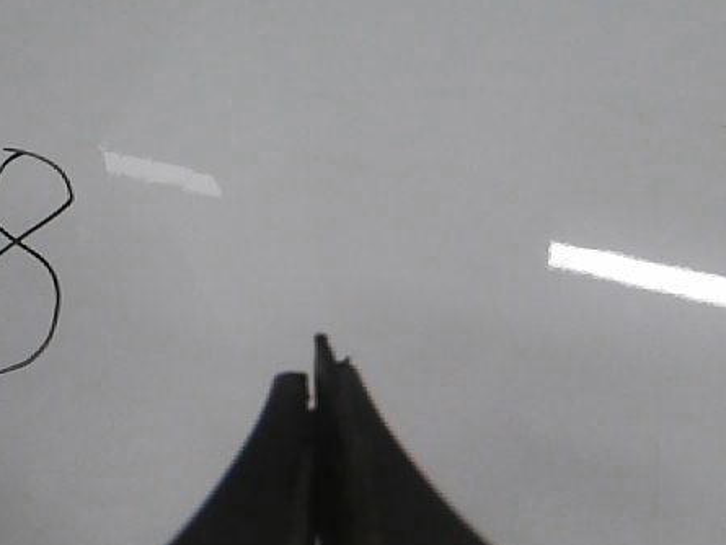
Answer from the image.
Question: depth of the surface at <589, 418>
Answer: 35.2 centimeters, roughly.

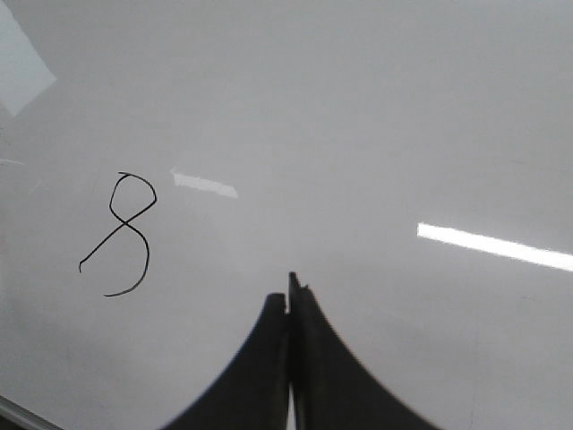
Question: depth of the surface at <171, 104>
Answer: 45.2 centimeters, roughly.

